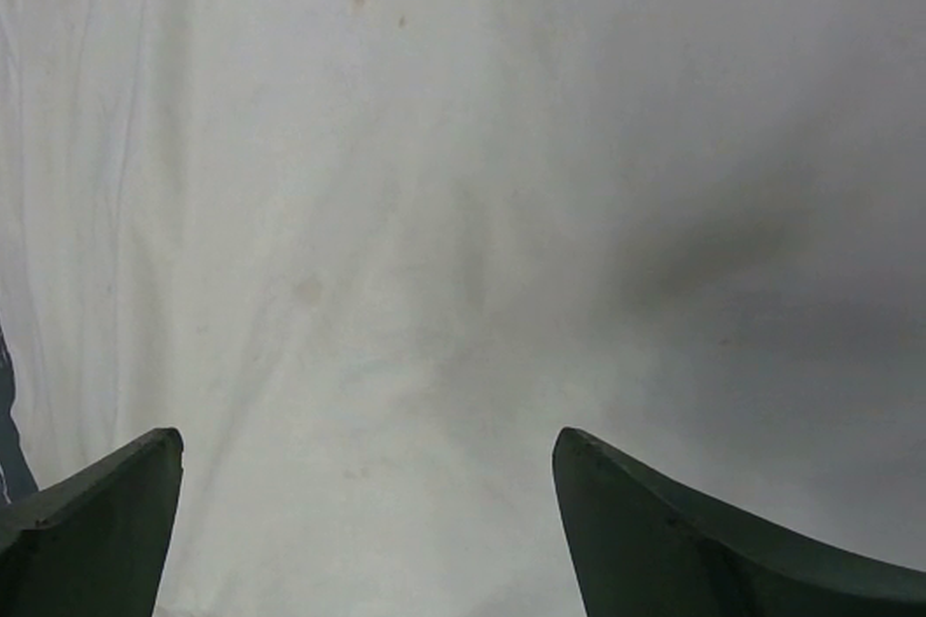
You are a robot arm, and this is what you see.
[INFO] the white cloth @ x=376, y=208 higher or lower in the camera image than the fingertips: Higher.
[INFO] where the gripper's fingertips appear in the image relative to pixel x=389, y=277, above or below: Below.
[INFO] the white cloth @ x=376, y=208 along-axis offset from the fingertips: 0.091 meters.
